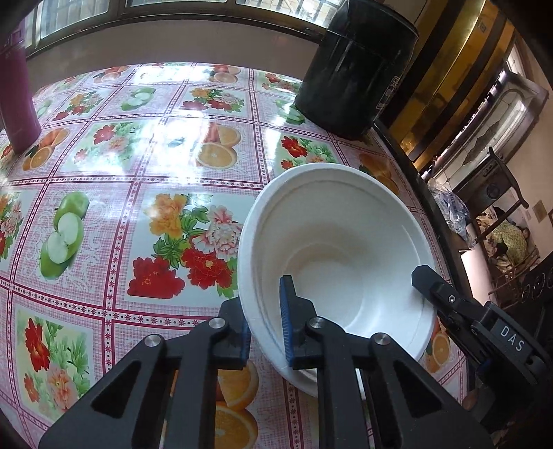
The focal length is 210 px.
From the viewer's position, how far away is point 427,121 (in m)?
0.854

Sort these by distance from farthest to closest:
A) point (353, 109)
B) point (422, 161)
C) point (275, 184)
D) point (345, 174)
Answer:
point (422, 161), point (353, 109), point (345, 174), point (275, 184)

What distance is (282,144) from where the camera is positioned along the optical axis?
0.262 metres

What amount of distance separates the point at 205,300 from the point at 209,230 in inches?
2.25

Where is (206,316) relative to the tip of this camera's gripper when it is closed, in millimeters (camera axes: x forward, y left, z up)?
(3, 40, -27)

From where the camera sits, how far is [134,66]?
30.9 centimetres

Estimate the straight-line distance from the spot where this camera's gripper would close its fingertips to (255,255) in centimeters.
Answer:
3.1

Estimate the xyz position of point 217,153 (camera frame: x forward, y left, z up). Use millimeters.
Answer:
(221, 53, 80)

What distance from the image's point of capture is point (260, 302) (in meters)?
0.091

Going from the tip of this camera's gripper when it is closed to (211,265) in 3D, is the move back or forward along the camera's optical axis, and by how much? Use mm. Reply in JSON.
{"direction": "forward", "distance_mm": 24}

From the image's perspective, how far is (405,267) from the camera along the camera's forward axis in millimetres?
148

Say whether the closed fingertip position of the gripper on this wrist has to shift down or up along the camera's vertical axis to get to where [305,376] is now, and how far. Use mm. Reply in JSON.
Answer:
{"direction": "down", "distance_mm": 31}

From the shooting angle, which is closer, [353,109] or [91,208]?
[91,208]

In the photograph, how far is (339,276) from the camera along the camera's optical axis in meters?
0.172

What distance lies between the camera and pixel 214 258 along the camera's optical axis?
0.158 metres

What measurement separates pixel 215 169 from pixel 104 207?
11.6 cm

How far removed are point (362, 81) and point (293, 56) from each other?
0.868m

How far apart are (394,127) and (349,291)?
128.5 cm

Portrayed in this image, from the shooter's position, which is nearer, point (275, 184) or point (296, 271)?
point (275, 184)

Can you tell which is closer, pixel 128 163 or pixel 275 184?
pixel 275 184

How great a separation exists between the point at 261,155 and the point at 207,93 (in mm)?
177

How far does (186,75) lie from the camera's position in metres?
0.319

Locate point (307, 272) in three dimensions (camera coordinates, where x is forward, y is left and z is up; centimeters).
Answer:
(16.9, -3.3, -3.7)

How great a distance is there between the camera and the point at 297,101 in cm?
34.7

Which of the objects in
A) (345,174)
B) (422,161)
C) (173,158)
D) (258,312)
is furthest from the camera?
(422,161)

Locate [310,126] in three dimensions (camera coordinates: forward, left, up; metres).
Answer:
(0.317, -0.073, 0.162)

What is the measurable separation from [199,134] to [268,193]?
0.157 meters
